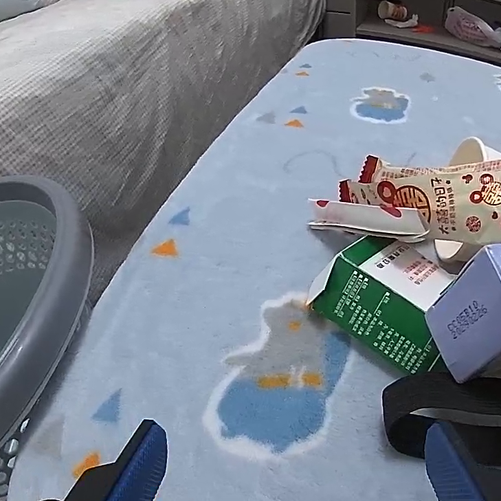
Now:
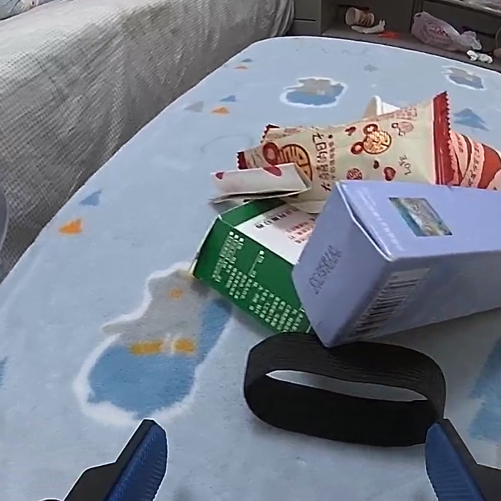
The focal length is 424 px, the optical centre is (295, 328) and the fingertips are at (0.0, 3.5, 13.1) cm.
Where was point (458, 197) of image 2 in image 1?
out of view
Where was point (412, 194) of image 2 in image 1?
out of view
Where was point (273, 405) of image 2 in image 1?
[417, 438]
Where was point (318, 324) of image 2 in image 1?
[453, 364]
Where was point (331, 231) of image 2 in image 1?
[477, 290]
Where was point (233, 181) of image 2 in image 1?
[336, 211]
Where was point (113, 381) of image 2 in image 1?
[244, 415]
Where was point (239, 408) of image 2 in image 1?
[371, 439]
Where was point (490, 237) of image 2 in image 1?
out of view
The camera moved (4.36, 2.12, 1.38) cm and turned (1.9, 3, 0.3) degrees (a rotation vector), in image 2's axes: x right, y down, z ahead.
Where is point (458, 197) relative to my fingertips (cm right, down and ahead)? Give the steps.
Same point in image 1: out of view, so can't triangulate
Depth ≈ 13.1 cm
Right of the camera ≈ 5.5 cm
Down from the camera ≈ -4.4 cm
From the fingertips = (right, down, depth) − fingertips = (5.5, -4.4, 13.1) − (0.0, 3.5, 13.1) = (5.5, -7.9, 0.0) cm
If I closed now, would that point be between the fingertips? no
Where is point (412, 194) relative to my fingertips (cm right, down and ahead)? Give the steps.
Same point in image 1: out of view, so can't triangulate
Depth ≈ 12.2 cm
Right of the camera ≈ 3.6 cm
Down from the camera ≈ -4.1 cm
From the fingertips = (right, down, depth) − fingertips = (3.6, -4.1, 12.2) − (0.0, 3.5, 13.1) = (3.6, -7.6, -0.9) cm
If I closed now, would that point be between the fingertips? no
